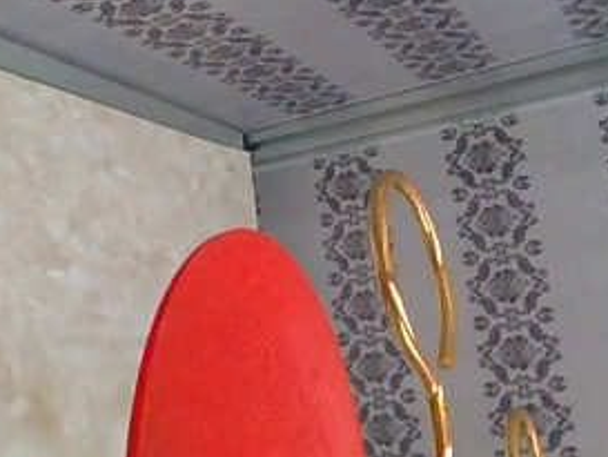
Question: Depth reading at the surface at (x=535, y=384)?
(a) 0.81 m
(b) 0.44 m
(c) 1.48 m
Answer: (a) 0.81 m

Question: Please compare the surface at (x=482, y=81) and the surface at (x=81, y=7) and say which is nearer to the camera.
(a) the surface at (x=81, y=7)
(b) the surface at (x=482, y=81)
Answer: (a) the surface at (x=81, y=7)

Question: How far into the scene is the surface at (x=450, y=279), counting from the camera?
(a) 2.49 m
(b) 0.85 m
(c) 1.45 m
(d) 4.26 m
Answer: (b) 0.85 m

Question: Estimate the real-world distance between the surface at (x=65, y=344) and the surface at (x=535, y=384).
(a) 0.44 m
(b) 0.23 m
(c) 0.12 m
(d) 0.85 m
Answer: (a) 0.44 m

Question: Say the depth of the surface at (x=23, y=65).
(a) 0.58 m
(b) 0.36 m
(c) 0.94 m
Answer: (a) 0.58 m

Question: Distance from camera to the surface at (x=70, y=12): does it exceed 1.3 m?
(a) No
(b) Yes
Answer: (a) No

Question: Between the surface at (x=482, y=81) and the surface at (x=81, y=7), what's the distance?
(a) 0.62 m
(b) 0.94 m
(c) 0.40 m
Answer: (c) 0.40 m

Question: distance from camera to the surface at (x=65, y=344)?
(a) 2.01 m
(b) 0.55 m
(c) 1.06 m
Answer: (b) 0.55 m

